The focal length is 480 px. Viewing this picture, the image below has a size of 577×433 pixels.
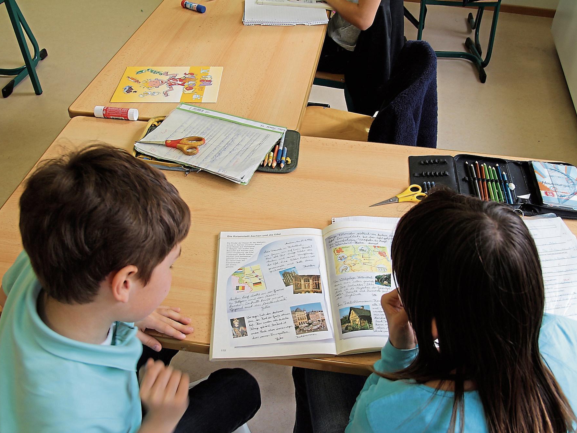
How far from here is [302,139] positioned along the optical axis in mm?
1245

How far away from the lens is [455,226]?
1.97ft

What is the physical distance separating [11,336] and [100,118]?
2.42 ft

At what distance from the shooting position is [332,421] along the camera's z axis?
1.00m

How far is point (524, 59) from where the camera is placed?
10.0 ft

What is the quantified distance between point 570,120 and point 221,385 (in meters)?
2.45

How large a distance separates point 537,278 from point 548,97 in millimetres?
2574

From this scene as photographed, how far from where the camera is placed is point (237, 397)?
1021 millimetres

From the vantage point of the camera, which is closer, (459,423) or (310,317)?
(459,423)

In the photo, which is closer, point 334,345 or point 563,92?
point 334,345

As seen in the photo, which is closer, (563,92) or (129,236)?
(129,236)

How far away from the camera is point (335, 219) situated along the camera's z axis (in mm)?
1021

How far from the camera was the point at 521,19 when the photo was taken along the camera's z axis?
343 cm

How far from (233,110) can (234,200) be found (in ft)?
1.14

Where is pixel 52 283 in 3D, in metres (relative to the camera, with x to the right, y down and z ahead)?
(-0.33, 0.09, 0.66)

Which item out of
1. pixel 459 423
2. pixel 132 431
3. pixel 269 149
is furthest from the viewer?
pixel 269 149

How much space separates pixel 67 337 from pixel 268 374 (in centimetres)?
96

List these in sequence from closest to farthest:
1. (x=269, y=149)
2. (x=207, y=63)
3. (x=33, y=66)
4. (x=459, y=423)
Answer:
(x=459, y=423)
(x=269, y=149)
(x=207, y=63)
(x=33, y=66)

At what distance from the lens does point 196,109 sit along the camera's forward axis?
1.29 m

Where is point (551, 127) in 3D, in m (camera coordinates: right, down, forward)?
(1.39, -0.47, 2.56)

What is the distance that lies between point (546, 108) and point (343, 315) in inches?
94.6

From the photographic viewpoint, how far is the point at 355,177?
1135 millimetres

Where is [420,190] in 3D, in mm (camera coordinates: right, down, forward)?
(298, -59, 1089)
